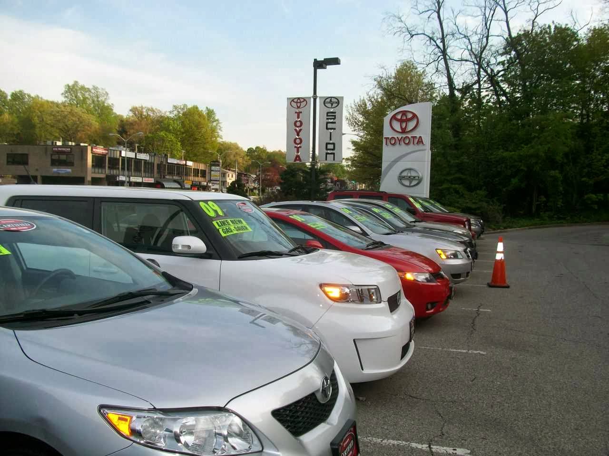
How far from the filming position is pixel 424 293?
20.2 ft

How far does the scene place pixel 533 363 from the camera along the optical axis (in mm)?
5289

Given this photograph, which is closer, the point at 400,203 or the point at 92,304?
the point at 92,304

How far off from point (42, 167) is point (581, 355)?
85003mm

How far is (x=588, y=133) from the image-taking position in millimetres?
33719

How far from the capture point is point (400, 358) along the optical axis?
4211mm

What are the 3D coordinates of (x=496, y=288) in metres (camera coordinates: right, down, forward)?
(3.74, 1.18, 9.81)

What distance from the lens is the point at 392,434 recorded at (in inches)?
145

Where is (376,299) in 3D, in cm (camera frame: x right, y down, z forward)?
(61, 61, 426)

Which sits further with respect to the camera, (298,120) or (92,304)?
(298,120)

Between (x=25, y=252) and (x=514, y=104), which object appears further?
(x=514, y=104)

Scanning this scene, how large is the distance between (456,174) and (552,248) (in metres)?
13.7

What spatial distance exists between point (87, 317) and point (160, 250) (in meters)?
2.33

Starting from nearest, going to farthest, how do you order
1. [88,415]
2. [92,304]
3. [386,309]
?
[88,415] < [92,304] < [386,309]

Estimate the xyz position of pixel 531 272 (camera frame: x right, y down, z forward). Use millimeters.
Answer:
(5388, 1066, 11945)

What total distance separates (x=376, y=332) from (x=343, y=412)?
157 cm

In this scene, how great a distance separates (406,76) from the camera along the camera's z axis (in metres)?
45.9

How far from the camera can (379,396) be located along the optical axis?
14.4ft

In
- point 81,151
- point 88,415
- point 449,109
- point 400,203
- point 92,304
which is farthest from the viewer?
point 81,151

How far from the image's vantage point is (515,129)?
32156 millimetres

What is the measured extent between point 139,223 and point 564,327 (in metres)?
5.68

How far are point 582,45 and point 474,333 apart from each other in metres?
34.6

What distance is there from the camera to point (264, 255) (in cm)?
458
